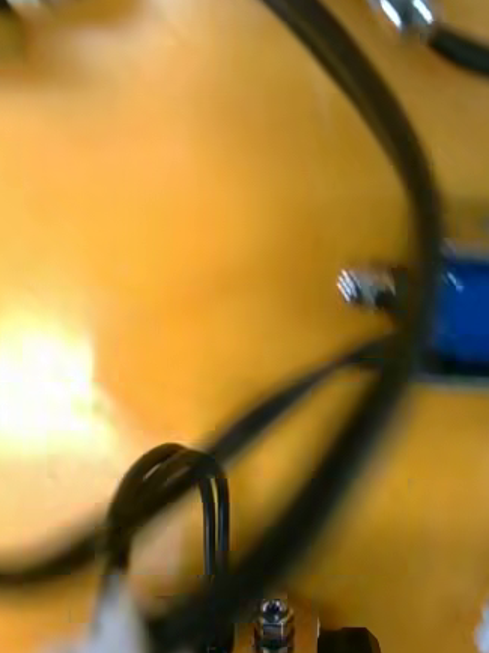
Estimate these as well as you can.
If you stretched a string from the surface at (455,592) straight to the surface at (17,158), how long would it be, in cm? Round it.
9 centimeters
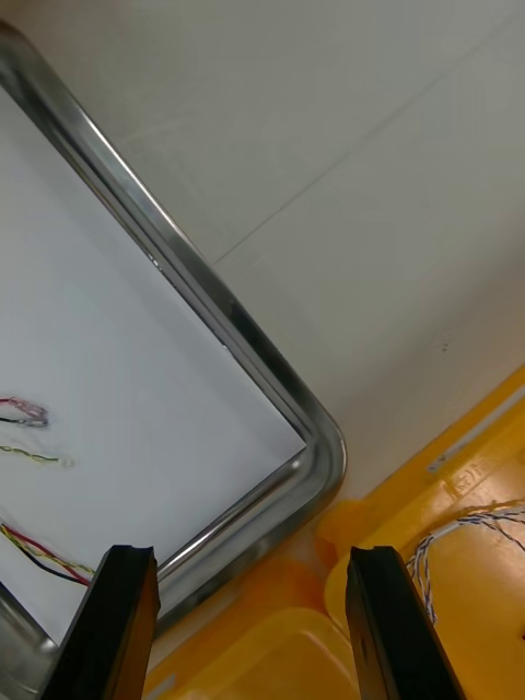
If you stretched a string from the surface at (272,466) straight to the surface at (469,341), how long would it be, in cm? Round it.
16 centimeters
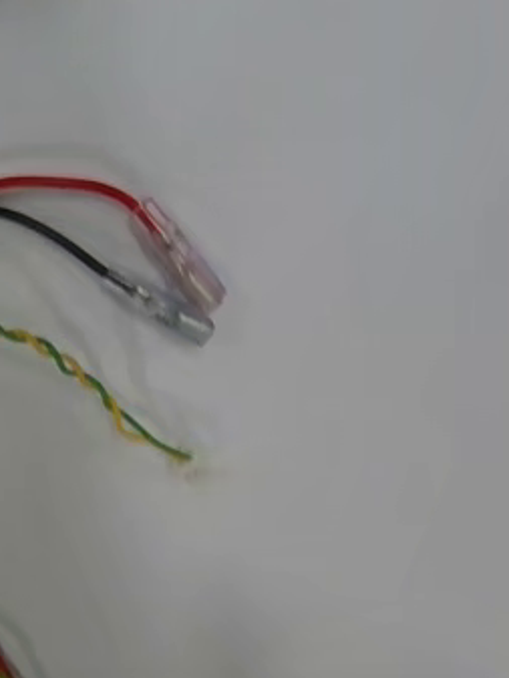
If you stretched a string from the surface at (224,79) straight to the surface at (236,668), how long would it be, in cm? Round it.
12 centimeters
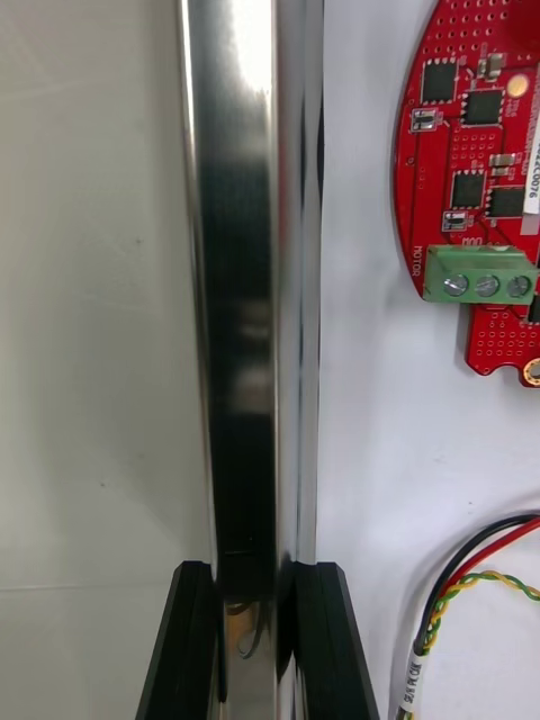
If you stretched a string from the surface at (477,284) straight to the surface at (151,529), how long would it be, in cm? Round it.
9 centimeters
